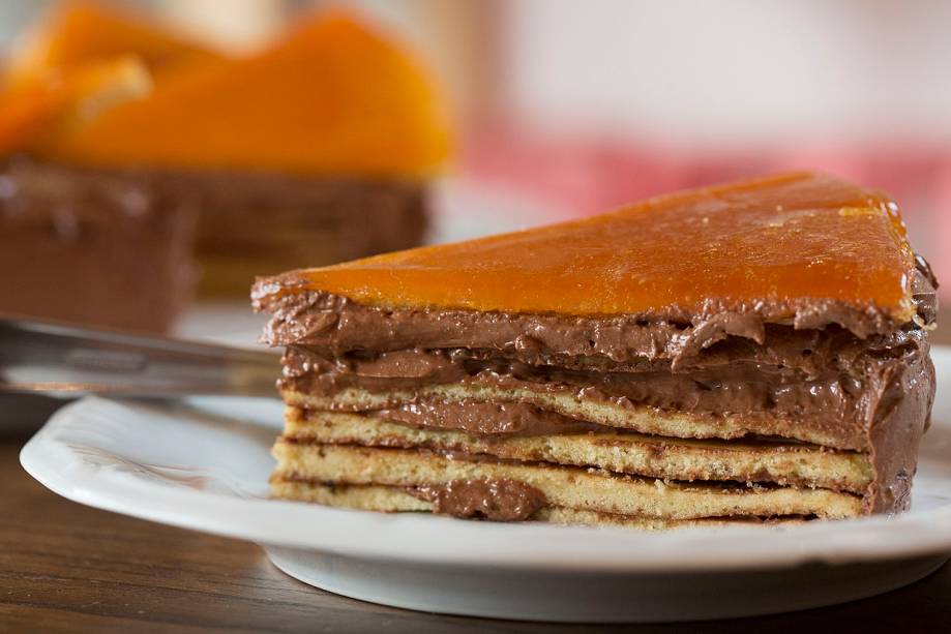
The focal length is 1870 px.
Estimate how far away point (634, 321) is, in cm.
29.4
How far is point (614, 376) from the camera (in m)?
0.306
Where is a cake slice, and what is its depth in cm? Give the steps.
Location: (620, 364)
Edge pixels: (284, 395), (925, 338)
Size in the image = √((925 - 284)² + (395 - 338)²) = 644 px
Real size ≈ 10.5 cm
Depth = focal length · real size / size in the image = 1870 · 10.5 / 644 = 30.5 cm
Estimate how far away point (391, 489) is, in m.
0.323
